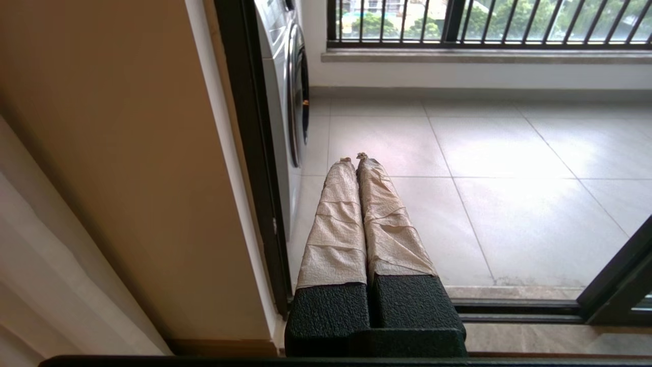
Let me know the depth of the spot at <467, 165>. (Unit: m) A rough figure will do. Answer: Estimated at 1.71 metres.
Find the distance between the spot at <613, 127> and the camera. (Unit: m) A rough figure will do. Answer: The spot at <613, 127> sits about 1.93 metres away.
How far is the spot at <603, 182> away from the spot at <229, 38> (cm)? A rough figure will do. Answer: Somewhere around 186 centimetres.
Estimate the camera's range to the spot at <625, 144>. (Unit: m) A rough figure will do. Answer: The camera is 1.82 metres from the spot at <625, 144>.
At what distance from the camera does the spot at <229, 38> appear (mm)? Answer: Somewhere near 506 millimetres.
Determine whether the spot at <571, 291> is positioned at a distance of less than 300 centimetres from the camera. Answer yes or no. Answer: Yes.
